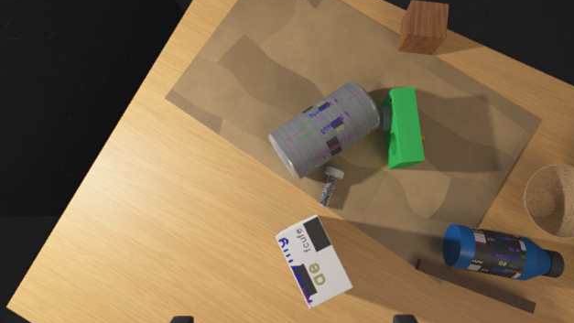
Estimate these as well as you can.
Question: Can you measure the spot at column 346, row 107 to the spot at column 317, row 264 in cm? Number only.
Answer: 17.6

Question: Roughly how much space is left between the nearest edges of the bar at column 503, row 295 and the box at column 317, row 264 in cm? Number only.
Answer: 9.3

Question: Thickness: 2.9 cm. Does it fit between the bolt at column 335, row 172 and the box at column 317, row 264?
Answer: No.

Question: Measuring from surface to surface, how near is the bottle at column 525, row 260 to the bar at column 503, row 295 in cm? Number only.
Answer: 0.7

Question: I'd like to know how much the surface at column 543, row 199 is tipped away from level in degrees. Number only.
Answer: 0

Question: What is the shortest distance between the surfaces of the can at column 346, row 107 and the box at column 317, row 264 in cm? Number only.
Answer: 4.5

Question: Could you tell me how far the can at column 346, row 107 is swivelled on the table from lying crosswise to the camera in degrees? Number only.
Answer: 34

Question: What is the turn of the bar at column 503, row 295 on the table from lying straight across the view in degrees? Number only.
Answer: 21

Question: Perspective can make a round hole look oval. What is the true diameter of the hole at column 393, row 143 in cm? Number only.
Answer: 2.7

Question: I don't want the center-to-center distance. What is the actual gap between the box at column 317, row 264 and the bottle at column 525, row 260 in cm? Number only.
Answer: 12.4

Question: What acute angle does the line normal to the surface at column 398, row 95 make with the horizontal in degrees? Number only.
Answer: 90

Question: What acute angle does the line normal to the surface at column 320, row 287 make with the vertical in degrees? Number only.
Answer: 0

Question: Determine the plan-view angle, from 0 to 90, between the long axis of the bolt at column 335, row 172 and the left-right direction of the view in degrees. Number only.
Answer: 68

